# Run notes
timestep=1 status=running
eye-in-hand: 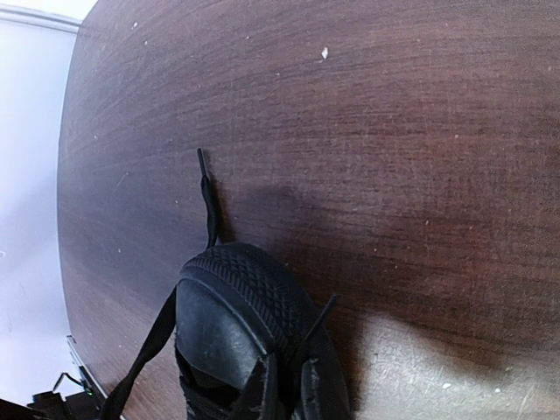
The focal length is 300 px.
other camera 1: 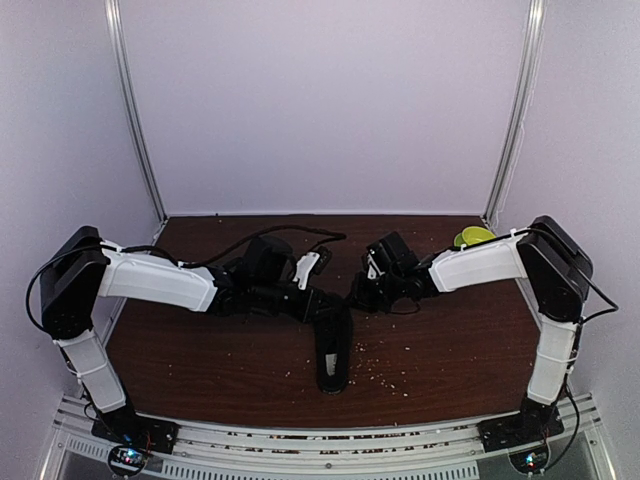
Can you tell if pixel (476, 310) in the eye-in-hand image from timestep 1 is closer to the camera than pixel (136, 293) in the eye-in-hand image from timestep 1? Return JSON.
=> {"answer": true}
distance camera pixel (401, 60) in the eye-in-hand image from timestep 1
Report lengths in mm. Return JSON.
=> {"answer_mm": 101}
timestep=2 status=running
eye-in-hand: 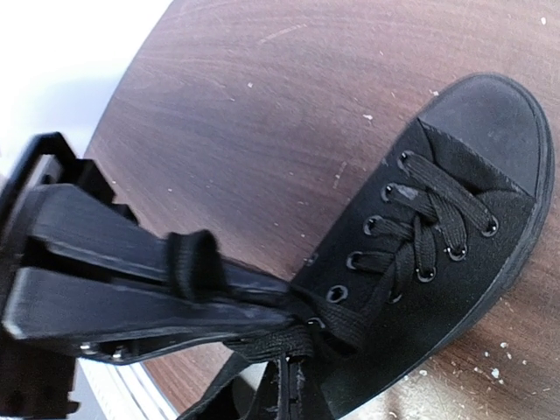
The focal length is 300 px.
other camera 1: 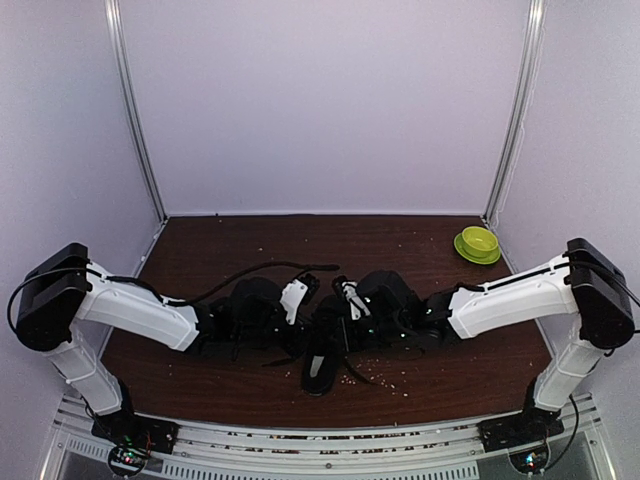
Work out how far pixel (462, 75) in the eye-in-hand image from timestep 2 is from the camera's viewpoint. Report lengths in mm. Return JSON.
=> {"answer_mm": 154}
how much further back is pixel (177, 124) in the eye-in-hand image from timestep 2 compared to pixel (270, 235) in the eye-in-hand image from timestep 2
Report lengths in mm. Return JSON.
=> {"answer_mm": 97}
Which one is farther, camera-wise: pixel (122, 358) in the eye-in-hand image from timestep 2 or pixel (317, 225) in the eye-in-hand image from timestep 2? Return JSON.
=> {"answer": "pixel (317, 225) in the eye-in-hand image from timestep 2"}
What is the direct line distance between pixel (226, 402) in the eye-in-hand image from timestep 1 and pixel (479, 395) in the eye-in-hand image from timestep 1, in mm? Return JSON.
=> {"answer_mm": 103}
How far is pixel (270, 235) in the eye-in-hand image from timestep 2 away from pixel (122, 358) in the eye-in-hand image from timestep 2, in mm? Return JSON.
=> {"answer_mm": 130}
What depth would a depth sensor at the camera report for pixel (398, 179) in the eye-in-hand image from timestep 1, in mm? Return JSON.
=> {"answer_mm": 105}
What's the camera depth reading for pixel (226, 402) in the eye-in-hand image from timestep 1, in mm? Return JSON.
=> {"answer_mm": 104}
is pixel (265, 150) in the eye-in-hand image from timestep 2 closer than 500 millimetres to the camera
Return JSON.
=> {"answer": true}
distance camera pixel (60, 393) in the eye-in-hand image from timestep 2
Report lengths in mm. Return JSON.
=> {"answer_mm": 73}
